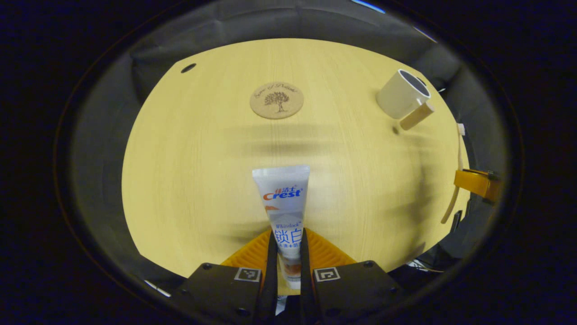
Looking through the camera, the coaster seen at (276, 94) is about 9.5 inches away.
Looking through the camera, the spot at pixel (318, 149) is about 8.4 inches away.
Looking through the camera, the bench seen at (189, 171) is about 7.8 inches away.
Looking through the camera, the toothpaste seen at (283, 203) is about 3.6 inches away.
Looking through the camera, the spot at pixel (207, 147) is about 8.3 inches away.
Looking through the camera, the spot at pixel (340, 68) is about 10.8 inches away.
